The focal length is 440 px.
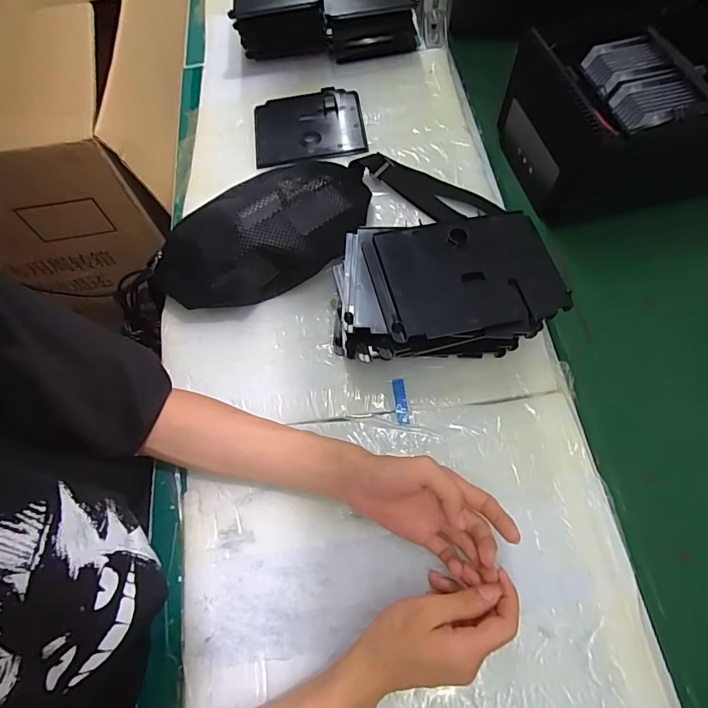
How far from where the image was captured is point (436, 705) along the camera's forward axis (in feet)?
1.154

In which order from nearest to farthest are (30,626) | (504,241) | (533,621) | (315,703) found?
(30,626)
(315,703)
(533,621)
(504,241)

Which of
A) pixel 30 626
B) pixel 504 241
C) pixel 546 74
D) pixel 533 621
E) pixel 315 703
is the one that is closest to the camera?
pixel 30 626

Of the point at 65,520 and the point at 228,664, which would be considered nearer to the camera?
the point at 65,520

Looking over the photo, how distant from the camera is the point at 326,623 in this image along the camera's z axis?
0.382m

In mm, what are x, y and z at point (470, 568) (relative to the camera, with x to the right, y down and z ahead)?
(97, 179, 366)

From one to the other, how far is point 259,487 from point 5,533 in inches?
8.25

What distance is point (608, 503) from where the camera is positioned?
1.323 feet

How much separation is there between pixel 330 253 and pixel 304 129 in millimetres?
266

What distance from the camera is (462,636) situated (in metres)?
0.318

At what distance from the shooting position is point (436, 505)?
0.387 meters

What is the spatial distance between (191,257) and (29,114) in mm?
272

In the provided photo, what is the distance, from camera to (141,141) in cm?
108.1

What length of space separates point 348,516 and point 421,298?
219 millimetres

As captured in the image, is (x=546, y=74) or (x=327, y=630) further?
(x=546, y=74)

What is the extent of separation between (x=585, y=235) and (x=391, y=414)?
0.348 m

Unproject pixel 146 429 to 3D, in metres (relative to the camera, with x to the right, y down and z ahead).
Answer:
(-0.194, 0.070, 0.409)

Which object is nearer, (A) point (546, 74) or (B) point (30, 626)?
(B) point (30, 626)

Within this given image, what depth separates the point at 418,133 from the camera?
0.625 metres

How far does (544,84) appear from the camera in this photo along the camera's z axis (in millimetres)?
508

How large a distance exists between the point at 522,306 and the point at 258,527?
32.6cm

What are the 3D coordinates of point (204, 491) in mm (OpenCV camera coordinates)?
(-149, 137, 438)

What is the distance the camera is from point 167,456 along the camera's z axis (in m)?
0.416
